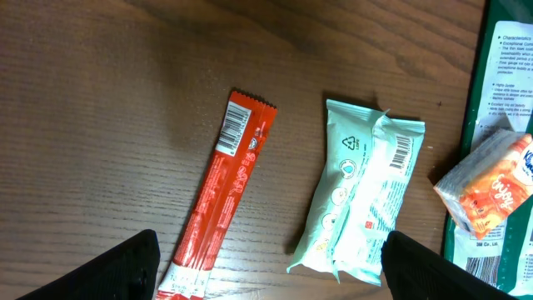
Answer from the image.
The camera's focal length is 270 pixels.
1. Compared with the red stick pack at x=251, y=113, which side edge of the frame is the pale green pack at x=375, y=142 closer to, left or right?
right
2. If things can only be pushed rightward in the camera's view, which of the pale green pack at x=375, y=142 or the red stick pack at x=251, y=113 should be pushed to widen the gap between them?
the pale green pack
